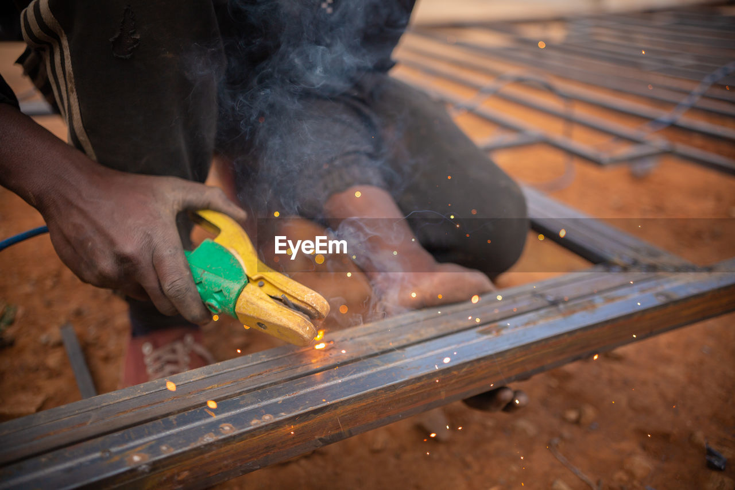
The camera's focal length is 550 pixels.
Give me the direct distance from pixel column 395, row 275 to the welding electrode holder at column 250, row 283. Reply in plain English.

Somewhere around 0.177 meters.

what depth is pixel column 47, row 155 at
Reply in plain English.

0.435 meters or so.

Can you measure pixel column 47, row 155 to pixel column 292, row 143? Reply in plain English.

roughly 0.243 meters

